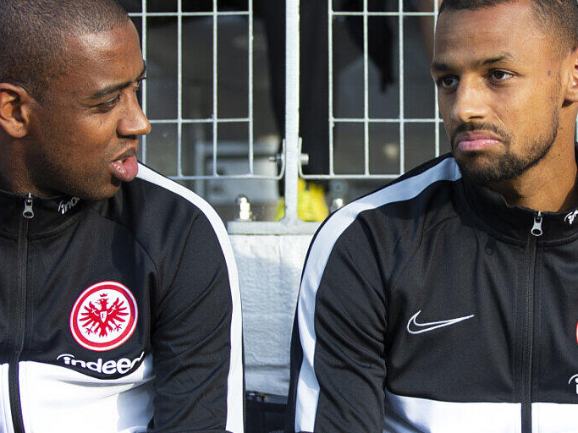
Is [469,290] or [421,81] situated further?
[421,81]

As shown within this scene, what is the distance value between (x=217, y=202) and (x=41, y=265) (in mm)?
2886

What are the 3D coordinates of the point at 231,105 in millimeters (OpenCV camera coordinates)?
(-398, -769, 5323)

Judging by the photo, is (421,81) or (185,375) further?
(421,81)

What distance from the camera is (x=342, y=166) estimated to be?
5.36m

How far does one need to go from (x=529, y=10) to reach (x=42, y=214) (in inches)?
54.9

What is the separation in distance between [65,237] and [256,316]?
3.78 feet

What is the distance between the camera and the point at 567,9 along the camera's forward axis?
2.10m

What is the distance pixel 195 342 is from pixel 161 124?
303cm

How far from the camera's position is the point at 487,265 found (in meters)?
2.05

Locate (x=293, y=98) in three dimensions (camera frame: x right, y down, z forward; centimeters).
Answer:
(2, -48, 311)

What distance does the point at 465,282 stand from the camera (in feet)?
6.73

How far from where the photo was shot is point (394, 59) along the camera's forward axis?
4696mm

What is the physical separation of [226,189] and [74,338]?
9.70ft

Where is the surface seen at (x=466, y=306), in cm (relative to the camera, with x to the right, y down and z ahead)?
(47, 24, 204)

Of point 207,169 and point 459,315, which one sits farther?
point 207,169

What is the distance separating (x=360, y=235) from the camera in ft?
6.81

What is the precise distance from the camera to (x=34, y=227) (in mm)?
2098

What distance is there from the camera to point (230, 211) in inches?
193

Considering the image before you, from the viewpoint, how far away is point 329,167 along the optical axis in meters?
3.28

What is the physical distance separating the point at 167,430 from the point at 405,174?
3.21 feet
